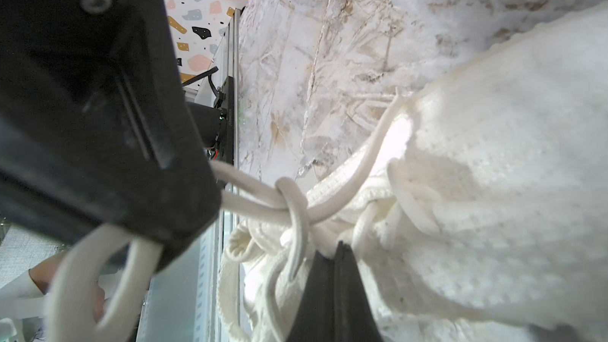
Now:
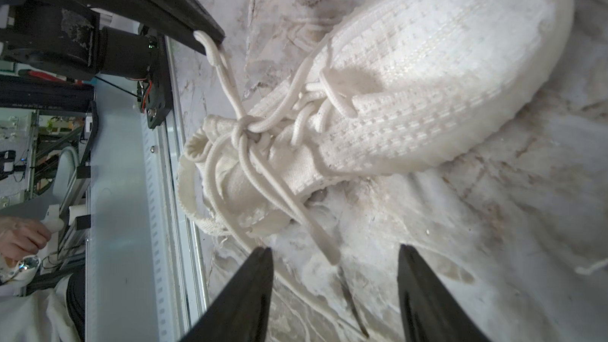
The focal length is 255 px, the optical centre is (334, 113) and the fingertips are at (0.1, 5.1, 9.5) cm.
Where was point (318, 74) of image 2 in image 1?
[384, 166]
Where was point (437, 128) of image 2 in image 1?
[582, 272]
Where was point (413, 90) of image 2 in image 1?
[533, 207]
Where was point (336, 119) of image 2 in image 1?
[409, 232]
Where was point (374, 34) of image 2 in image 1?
[457, 119]
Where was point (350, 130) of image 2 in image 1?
[430, 251]
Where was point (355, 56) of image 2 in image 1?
[432, 146]
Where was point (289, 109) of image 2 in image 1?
[345, 208]
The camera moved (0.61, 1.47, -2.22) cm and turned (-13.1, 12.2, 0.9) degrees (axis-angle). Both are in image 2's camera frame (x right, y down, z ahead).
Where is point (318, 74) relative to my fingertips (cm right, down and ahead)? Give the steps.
Match in image 1: (384, 166)
Lens distortion: small, but non-square pixels can throw off triangulation
Depth by eye ~ 13.1 cm
Right of the camera ~ -0.8 cm
Down from the camera ~ -1.8 cm
From the fingertips = (right, down, depth) - fingertips = (-0.8, -1.8, 13.1) - (0.1, 5.1, 9.5) = (-0.9, -6.9, 3.6) cm
Between the fingers? no
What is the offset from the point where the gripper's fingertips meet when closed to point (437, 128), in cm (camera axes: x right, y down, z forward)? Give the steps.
Match in image 1: (582, 272)
Lens distortion: small, but non-square pixels can throw off triangulation
Depth by eye ~ 10.3 cm
Right of the camera = (x - centre x) * depth / focal length = (437 - 334) * 10.3 / 255 = 4.2 cm
Down from the camera = (y - centre y) * depth / focal length = (128 - 113) * 10.3 / 255 = 0.6 cm
From the fingertips = (right, down, depth) - fingertips = (4.2, 0.6, 10.3) - (0.1, 5.1, 9.5) = (4.1, -4.5, 0.8) cm
Between the fingers? no
